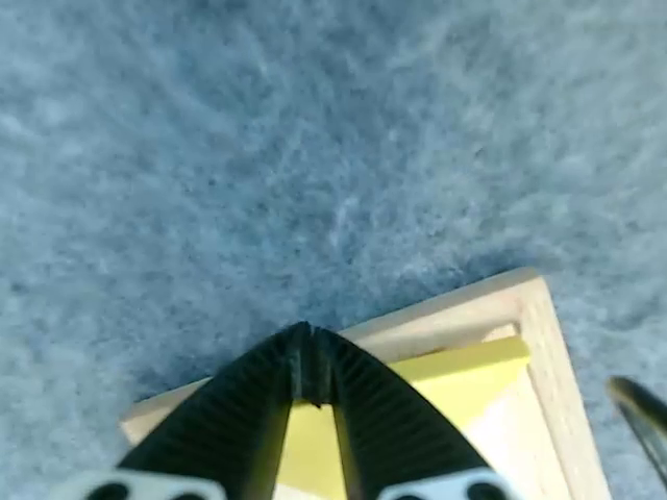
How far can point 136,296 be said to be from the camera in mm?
125

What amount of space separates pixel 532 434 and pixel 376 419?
0.220 feet

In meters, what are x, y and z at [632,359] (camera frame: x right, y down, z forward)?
(0.078, 0.030, 0.127)

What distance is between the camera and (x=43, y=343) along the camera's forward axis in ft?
0.430

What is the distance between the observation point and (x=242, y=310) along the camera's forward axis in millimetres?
126

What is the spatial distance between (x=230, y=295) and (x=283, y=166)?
0.124 feet

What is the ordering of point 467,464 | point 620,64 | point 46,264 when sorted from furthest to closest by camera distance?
1. point 46,264
2. point 620,64
3. point 467,464

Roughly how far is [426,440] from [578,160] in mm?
72

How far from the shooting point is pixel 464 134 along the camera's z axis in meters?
0.108

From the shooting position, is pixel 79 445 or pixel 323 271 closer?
pixel 323 271

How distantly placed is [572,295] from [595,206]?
0.93 inches

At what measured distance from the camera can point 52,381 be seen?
0.445ft

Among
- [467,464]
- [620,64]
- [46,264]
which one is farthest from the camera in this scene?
[46,264]

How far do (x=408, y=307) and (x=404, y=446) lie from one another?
0.144 ft

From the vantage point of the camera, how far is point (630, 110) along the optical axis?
0.105 meters

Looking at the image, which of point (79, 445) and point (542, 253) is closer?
point (542, 253)

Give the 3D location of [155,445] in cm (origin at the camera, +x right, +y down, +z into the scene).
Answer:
(-3.3, 3.4, 8.2)

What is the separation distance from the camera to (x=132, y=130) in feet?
0.360

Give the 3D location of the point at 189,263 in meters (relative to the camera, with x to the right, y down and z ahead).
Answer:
(-0.040, 0.003, 0.121)

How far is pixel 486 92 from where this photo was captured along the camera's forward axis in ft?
0.344

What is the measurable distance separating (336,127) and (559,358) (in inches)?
3.19

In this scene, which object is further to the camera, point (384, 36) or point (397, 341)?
point (397, 341)

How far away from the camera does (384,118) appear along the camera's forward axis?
0.107 m
